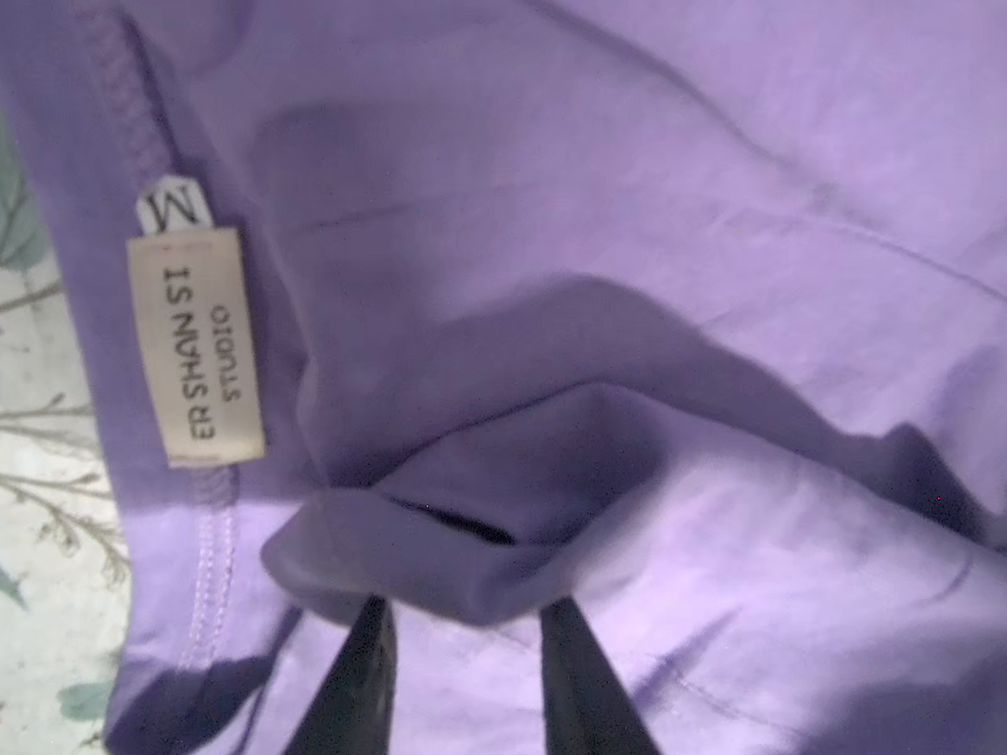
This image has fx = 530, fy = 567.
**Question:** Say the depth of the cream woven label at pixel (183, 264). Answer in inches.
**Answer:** about 3.3 in

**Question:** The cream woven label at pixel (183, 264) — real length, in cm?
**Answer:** about 4.0 cm

